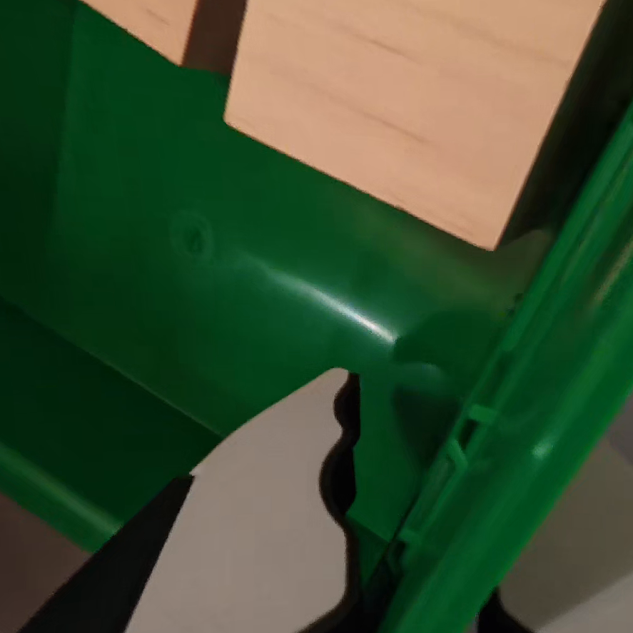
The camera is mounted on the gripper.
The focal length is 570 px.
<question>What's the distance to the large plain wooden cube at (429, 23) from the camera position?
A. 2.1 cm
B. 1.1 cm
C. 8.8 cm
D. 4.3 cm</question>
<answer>C</answer>
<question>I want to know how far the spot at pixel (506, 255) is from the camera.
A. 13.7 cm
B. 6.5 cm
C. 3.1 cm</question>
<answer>A</answer>
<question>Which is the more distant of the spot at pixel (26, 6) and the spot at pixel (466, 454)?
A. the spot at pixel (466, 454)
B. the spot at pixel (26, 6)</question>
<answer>B</answer>
